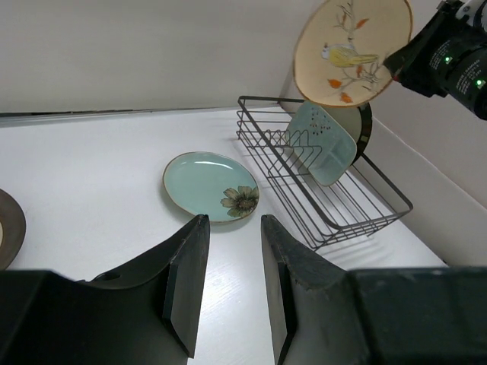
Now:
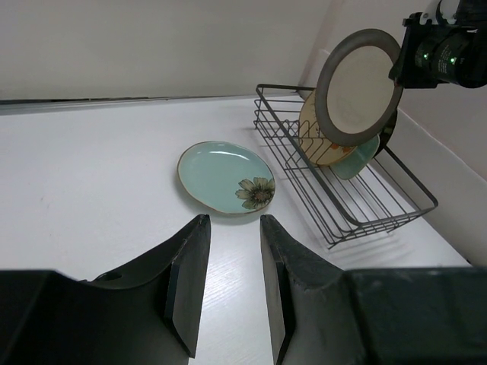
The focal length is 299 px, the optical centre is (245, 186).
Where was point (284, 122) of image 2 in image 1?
[266, 132]
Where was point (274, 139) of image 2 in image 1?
[256, 149]
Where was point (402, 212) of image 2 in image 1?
[380, 215]
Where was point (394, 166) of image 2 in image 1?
[372, 172]
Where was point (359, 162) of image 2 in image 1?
[338, 169]
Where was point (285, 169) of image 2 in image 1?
[268, 177]
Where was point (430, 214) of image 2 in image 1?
[406, 216]
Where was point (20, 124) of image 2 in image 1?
[1, 137]
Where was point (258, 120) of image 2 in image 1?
[241, 131]
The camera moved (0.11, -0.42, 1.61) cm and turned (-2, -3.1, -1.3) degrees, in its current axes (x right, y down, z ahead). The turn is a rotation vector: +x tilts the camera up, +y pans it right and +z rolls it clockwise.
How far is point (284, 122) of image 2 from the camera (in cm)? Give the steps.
Same point in image 1: (266, 132)
Lens distortion: small
Without the rotation = (266, 132) rotated by (2, 3.1, 1.3) degrees = (284, 122)
Parallax in x = 284 - 284 = 0 px, too small to triangulate
Estimated depth ≈ 82.3 cm
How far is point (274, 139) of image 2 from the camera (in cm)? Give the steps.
Same point in image 1: (256, 149)
Lens distortion: small
Without the rotation = (256, 149) rotated by (2, 3.1, 1.3) degrees = (273, 139)
Parallax in x = 273 - 274 = -1 px, too small to triangulate
Estimated depth ≈ 75.1 cm
